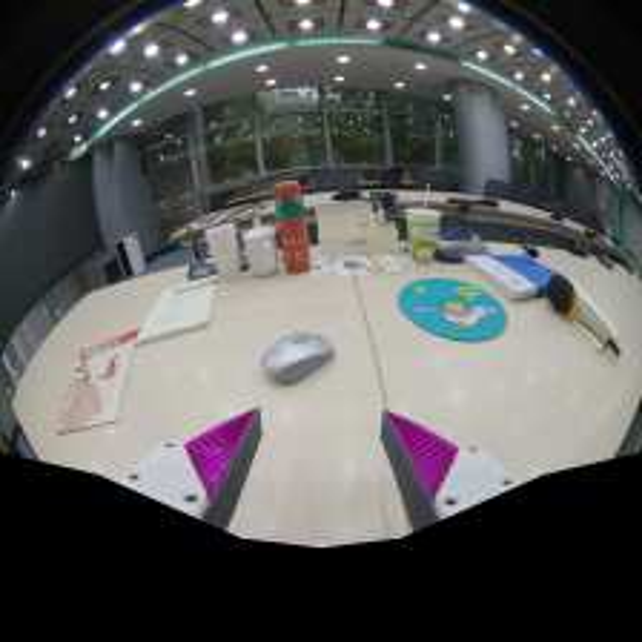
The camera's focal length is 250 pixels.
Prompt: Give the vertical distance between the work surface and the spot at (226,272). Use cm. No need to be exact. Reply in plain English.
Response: It's 3 cm up.

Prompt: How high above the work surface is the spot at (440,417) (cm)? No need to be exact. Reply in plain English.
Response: It's 0 cm up.

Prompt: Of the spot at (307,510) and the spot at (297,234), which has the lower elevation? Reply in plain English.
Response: The spot at (307,510) is lower.

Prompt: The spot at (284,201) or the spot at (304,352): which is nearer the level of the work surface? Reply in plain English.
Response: It's the spot at (304,352).

